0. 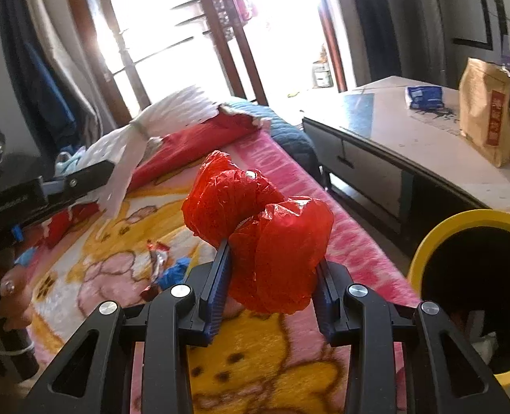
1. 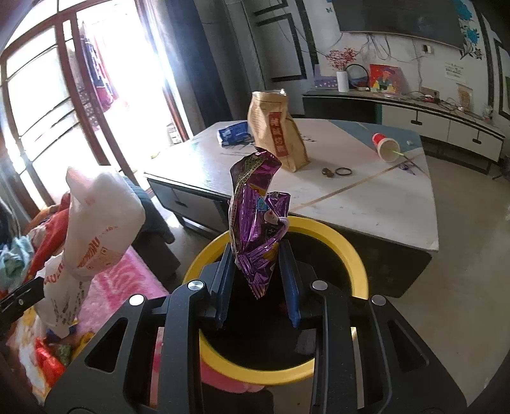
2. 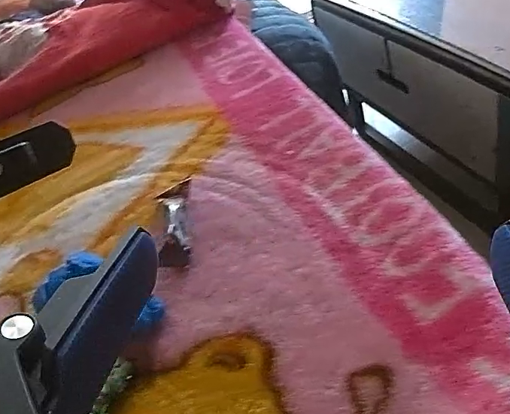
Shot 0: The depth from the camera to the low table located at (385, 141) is 64.5 cm.
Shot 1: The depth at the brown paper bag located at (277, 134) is 54.6 cm.
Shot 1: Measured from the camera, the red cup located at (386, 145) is 50.5 cm away.
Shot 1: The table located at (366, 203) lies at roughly 42.7 cm from the camera.
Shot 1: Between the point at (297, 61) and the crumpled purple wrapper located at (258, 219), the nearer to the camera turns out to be the crumpled purple wrapper located at (258, 219).
